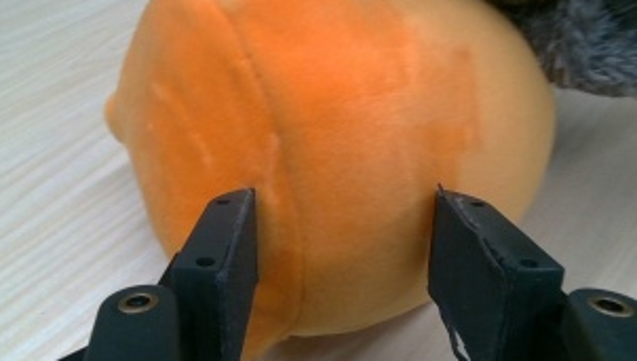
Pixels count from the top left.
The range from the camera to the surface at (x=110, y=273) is 173 mm.
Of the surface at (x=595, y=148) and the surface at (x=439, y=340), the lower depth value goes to the surface at (x=439, y=340).
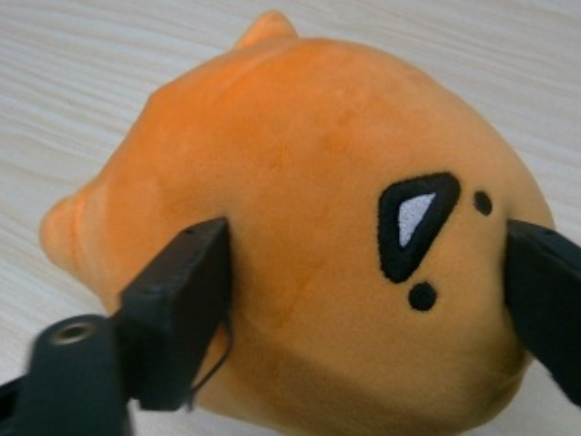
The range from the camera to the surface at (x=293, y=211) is 88 mm.
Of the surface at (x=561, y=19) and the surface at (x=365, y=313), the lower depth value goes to the surface at (x=365, y=313).
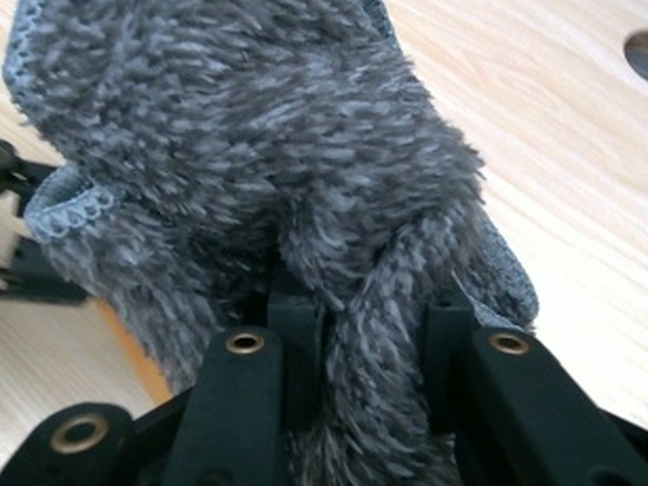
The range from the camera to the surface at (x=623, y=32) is 303 mm.
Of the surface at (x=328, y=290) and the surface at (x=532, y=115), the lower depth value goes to the surface at (x=328, y=290).
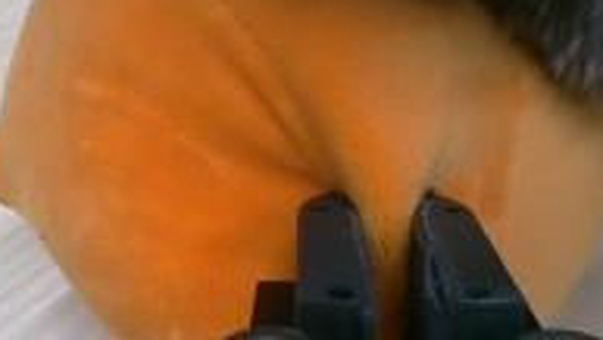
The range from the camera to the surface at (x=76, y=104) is 135 mm.
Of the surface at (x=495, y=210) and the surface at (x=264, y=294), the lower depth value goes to the surface at (x=264, y=294).
